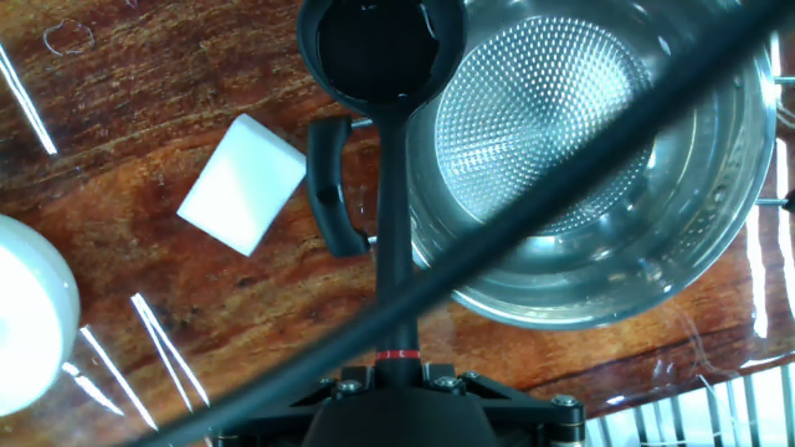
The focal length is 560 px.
Imagine someone sliding the handle at pixel 345,242 over to the steel bowl at pixel 564,57. Right or left, in the image?
right
Is the white rectangular block at pixel 255,169 to the left or right of the steel bowl at pixel 564,57 in the image?
left
Is the white rectangular block at pixel 255,169 less broad than 20 centimetres?
yes
Considering only the image's vertical axis, to reach the steel bowl at pixel 564,57, which way does the white rectangular block at pixel 255,169 need to move?
up
Does the handle at pixel 345,242 need to move down or up in the image so that it reaches the white rectangular block at pixel 255,169?
up
